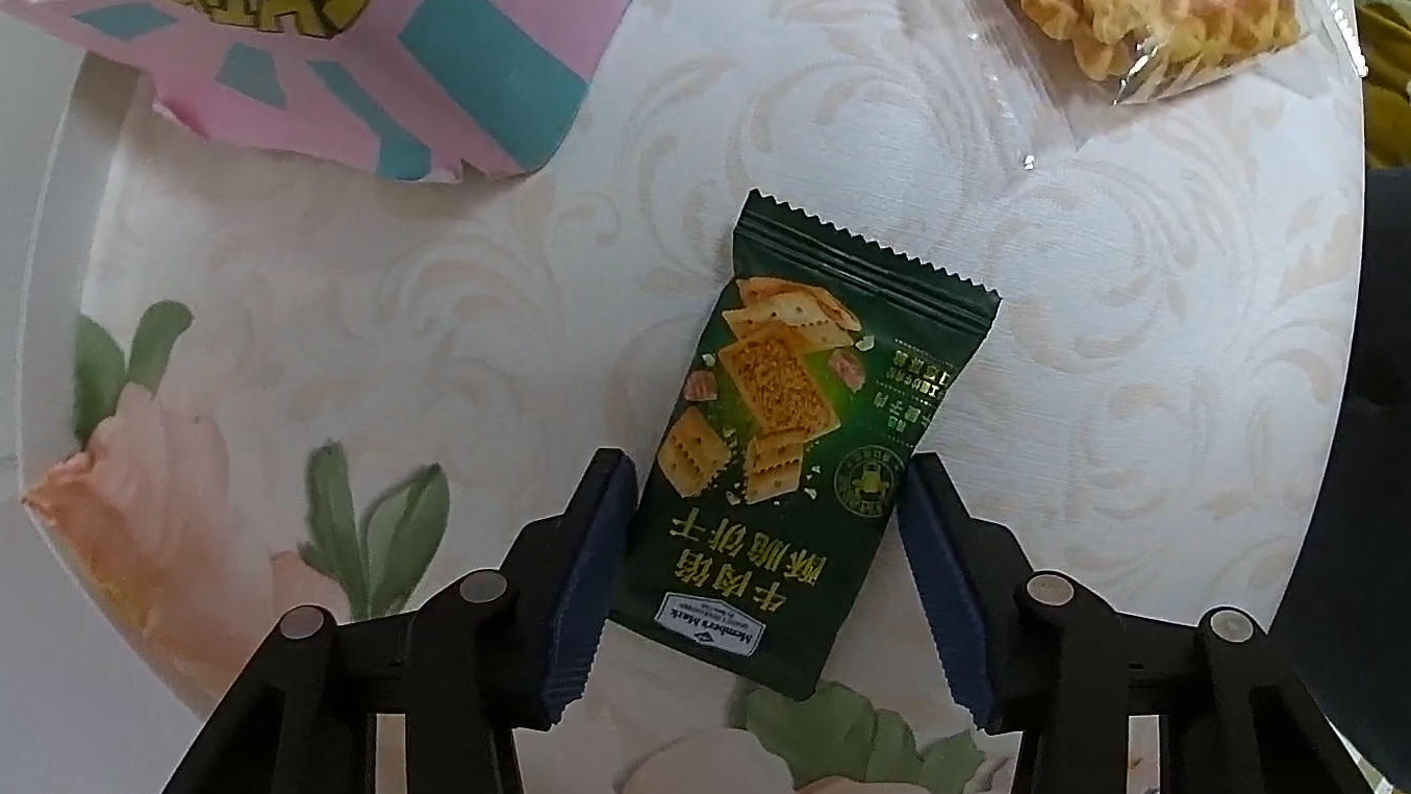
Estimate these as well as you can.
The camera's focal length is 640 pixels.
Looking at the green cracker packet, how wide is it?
4.2 cm
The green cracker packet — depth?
11.0 cm
